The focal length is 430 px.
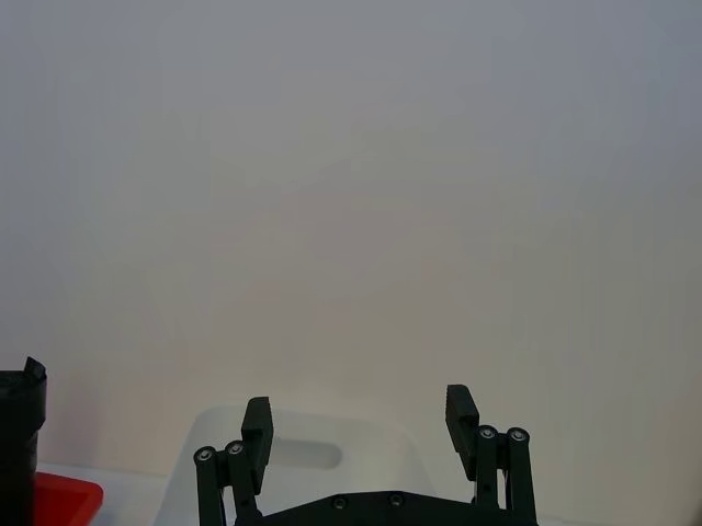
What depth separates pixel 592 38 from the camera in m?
0.353

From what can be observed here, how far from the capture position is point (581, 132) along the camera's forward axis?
37.1 centimetres

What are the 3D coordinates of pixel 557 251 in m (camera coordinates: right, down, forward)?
(0.193, -0.011, 0.397)

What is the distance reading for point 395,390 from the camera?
1.393ft

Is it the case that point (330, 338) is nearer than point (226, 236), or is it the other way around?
point (226, 236)

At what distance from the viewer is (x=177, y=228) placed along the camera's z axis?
373 mm

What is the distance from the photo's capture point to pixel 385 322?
1.330ft

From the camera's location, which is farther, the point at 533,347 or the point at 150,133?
the point at 533,347

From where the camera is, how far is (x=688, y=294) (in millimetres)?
416

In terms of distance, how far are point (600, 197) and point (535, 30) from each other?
156mm

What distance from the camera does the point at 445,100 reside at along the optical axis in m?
0.359

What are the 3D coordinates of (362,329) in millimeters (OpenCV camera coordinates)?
(13, 61, 406)

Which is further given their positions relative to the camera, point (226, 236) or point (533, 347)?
point (533, 347)

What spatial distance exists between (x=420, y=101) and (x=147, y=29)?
0.224 meters

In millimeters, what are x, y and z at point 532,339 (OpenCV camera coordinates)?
(178, 73, 418)

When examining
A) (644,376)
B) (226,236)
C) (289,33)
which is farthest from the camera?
(644,376)

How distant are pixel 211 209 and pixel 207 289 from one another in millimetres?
72

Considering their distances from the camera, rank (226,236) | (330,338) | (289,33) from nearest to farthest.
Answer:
1. (289,33)
2. (226,236)
3. (330,338)

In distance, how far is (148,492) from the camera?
16.22 inches

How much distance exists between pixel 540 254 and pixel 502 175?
8.3 cm

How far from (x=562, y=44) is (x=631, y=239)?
0.612ft

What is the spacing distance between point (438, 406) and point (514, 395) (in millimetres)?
79

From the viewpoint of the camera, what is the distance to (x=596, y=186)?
1.260 feet
